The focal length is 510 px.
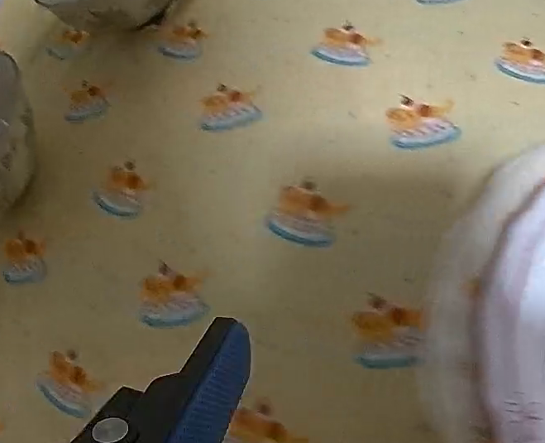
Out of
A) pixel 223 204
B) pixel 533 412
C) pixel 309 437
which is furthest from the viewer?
pixel 223 204

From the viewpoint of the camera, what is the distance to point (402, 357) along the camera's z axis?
0.736ft

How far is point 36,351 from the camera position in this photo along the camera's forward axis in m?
0.276

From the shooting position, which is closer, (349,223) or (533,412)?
(533,412)

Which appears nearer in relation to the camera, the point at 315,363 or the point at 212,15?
the point at 315,363

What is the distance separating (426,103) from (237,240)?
0.427 ft

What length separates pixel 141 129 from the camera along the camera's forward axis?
31.9 cm

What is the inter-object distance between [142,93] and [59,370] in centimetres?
18.4

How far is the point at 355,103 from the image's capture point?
11.28 inches

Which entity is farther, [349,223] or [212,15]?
[212,15]

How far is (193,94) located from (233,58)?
3.6 cm

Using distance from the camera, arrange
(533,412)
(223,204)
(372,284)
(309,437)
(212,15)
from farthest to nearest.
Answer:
1. (212,15)
2. (223,204)
3. (372,284)
4. (309,437)
5. (533,412)

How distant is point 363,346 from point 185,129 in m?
0.168

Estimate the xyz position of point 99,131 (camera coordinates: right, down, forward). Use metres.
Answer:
(-0.119, -0.058, 0.329)

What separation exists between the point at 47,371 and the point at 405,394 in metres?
0.199

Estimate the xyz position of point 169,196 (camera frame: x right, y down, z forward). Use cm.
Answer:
(-6.0, -1.4, 29.3)

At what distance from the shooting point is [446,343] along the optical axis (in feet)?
0.602

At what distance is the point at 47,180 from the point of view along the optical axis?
324 millimetres

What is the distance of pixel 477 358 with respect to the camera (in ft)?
0.563

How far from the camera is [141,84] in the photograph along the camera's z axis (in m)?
0.337

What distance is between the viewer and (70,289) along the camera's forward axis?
0.938 feet

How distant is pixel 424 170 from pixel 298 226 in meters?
0.073

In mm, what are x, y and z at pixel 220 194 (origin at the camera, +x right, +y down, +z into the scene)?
(-29, -15, 285)
